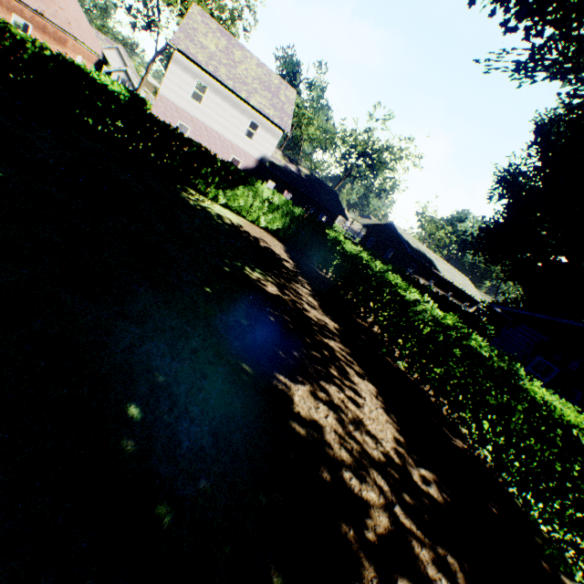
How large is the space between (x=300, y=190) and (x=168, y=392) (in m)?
29.5

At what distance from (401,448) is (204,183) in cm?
1469

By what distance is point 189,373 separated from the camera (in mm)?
4066

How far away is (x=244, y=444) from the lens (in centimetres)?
356

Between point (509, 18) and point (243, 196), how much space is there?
39.7 feet

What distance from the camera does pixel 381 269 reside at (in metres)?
11.8

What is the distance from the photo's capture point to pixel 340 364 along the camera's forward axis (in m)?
7.18

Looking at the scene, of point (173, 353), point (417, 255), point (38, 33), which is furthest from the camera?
point (417, 255)

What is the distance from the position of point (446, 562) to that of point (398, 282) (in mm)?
7605

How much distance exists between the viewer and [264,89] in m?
27.2

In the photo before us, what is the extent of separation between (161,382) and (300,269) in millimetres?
10707

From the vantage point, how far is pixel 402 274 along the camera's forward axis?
2248 centimetres

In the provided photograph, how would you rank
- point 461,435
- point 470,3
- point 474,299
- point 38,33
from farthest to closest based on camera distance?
point 474,299 > point 38,33 > point 461,435 > point 470,3

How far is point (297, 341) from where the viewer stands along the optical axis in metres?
6.89

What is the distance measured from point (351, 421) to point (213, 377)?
271 centimetres

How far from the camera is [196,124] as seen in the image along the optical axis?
25.0 metres

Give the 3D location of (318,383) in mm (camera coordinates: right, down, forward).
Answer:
(515, 1817, 5785)

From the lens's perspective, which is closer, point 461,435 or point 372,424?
point 372,424

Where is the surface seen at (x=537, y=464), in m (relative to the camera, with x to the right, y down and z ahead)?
(4.62, 3.24, 5.50)

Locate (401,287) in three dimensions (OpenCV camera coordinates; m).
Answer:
(3.80, -0.14, 10.18)

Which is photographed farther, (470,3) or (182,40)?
(182,40)

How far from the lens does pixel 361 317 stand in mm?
11664

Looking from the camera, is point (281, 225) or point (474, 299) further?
point (474, 299)
